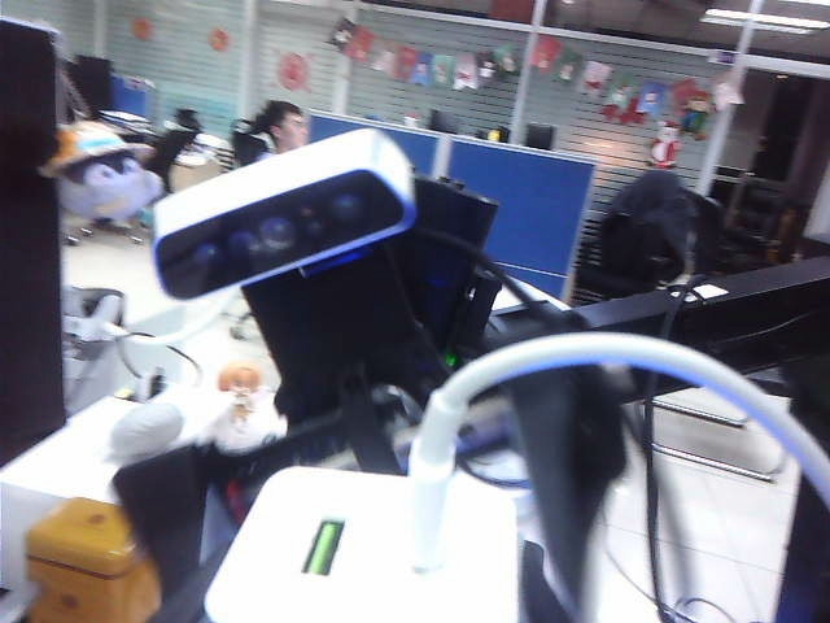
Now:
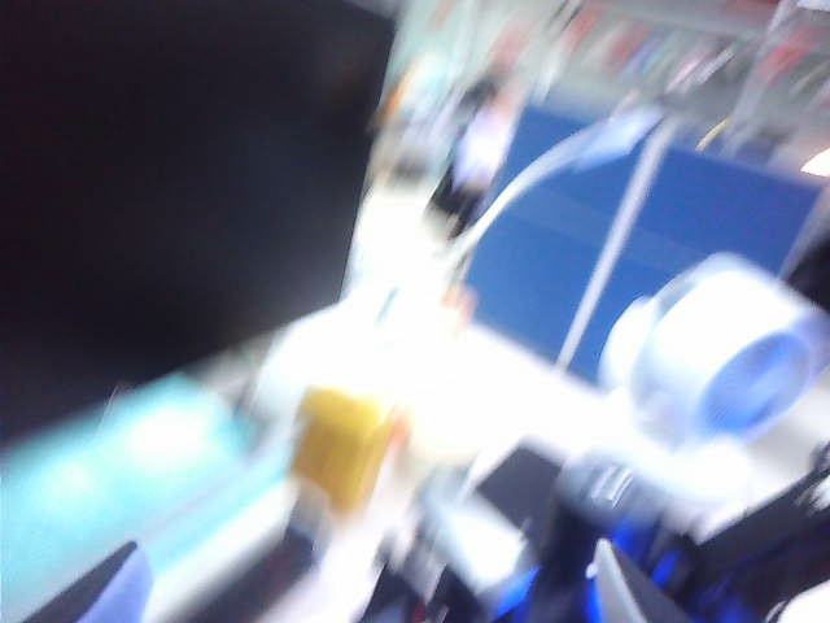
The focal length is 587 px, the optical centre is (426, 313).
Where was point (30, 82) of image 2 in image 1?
out of view
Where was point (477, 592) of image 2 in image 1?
out of view
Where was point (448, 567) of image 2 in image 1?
out of view
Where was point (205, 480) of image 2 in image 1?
out of view
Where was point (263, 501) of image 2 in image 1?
out of view
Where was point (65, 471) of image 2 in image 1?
out of view
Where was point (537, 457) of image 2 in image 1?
hidden
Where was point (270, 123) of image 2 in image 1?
out of view
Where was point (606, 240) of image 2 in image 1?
hidden
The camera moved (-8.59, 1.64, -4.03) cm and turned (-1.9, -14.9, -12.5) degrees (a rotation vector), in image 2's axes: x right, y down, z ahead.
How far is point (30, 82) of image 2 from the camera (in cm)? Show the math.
Same point in image 1: out of view, so can't triangulate
Depth ≈ 25.9 cm
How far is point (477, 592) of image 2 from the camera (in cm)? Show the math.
Same point in image 1: out of view, so can't triangulate
Depth ≈ 30.4 cm
